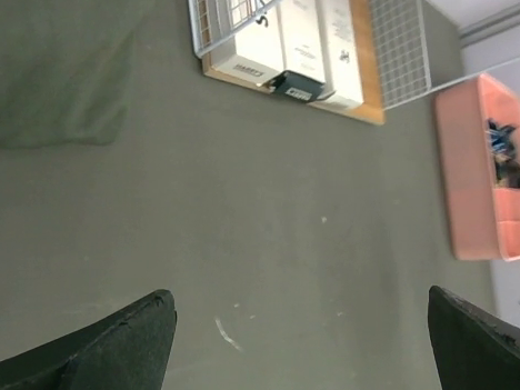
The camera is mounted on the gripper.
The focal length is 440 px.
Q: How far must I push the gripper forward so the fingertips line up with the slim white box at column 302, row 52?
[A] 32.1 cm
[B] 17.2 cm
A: [A]
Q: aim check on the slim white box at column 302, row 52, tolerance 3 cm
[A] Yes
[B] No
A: [B]
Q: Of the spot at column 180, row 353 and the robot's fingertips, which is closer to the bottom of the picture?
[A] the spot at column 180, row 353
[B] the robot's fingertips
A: [A]
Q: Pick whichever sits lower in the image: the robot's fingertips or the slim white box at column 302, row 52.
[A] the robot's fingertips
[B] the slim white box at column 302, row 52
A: [A]
